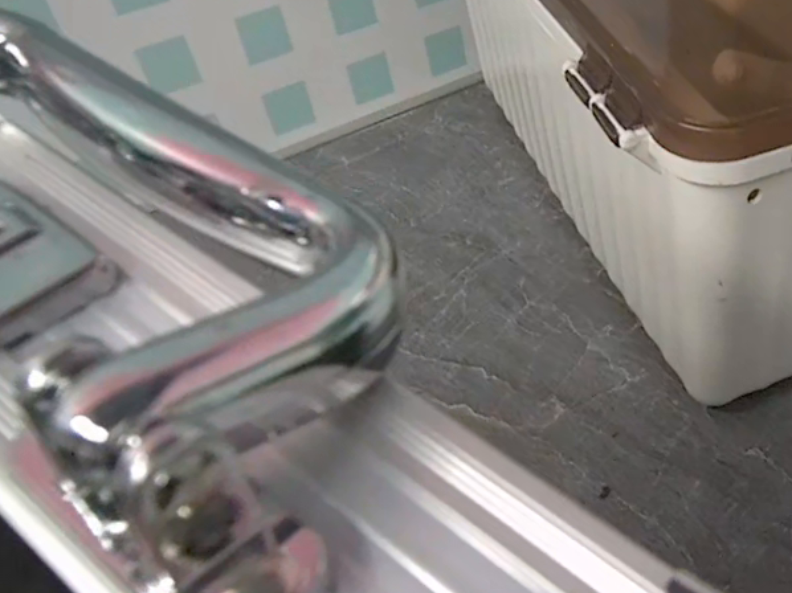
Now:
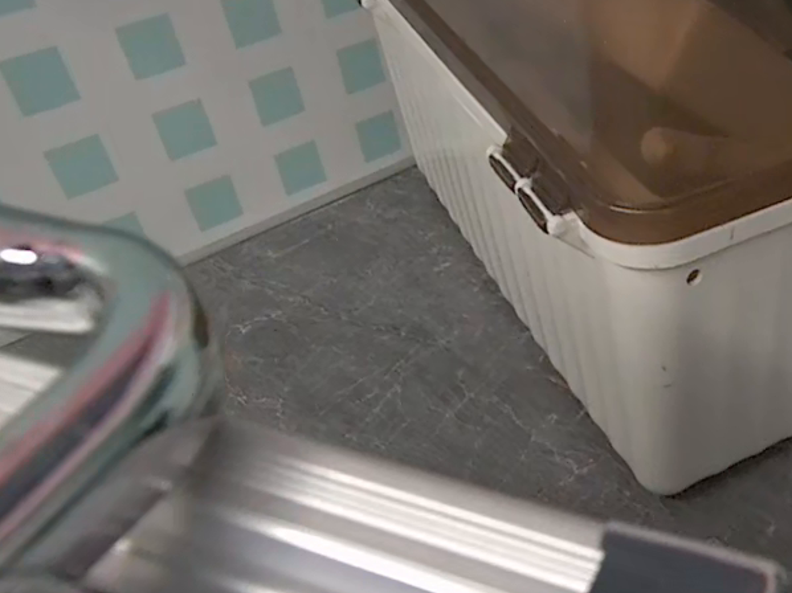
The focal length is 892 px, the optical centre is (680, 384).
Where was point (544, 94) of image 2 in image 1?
[619, 13]
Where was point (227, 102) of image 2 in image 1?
[304, 10]
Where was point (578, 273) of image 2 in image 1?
[643, 188]
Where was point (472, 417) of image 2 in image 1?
[532, 324]
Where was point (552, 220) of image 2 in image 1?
[624, 134]
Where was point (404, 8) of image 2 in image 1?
out of view
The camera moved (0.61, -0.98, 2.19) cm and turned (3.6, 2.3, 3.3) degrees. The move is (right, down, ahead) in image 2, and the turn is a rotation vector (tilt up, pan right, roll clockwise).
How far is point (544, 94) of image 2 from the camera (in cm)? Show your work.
Same point in image 1: (619, 13)
Lens distortion: small, but non-square pixels can throw off triangulation
Depth ≈ 30.4 cm
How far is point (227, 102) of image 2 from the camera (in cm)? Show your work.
Same point in image 1: (304, 10)
Lens distortion: small, but non-square pixels can throw off triangulation
Depth ≈ 56.2 cm
